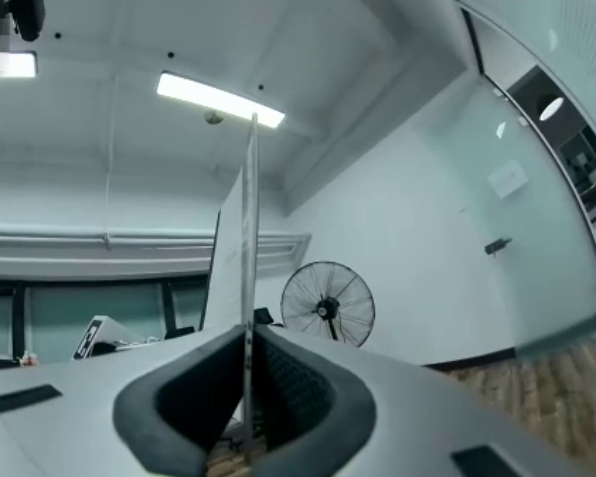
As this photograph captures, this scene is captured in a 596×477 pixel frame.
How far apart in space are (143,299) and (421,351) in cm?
294.0

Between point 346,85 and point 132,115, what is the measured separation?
2510 millimetres

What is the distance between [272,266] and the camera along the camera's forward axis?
3.000m

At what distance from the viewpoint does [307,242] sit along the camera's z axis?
3058mm

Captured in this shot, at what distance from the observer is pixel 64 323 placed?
1293mm

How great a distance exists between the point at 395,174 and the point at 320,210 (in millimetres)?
1080

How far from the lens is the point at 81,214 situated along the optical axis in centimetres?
150.1

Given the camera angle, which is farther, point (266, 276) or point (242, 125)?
point (266, 276)

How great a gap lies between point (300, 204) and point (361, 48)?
214.8 cm

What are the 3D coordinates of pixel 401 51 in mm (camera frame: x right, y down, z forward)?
(1288, -2074, 1895)

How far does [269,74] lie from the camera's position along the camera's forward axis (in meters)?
1.861

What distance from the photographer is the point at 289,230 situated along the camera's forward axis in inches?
131.08

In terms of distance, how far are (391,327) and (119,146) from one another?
3645 millimetres

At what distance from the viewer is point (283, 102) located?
2.271 meters

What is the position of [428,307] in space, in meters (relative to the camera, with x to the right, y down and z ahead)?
(1.234, 0.650, 1.895)

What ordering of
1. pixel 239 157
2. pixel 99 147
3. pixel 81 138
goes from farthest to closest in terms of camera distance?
1. pixel 239 157
2. pixel 99 147
3. pixel 81 138

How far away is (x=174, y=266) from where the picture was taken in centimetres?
197.1

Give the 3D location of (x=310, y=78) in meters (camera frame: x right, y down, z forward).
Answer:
(0.211, -1.795, 2.082)

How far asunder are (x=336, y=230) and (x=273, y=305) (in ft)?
4.181

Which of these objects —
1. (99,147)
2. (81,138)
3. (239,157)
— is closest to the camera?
(81,138)

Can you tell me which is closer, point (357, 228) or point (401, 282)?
point (401, 282)

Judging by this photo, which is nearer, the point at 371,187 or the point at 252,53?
the point at 252,53

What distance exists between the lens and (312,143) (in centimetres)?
295.7
